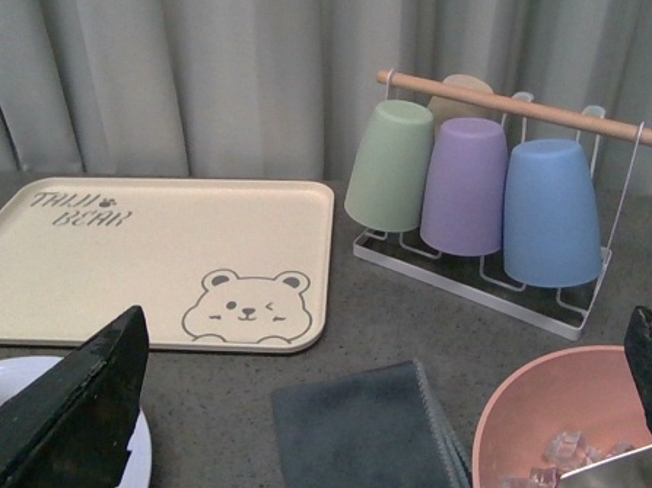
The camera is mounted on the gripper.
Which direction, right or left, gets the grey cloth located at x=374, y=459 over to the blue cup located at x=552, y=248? right
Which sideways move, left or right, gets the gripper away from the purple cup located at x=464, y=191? left
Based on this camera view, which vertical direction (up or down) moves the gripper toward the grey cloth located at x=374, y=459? down
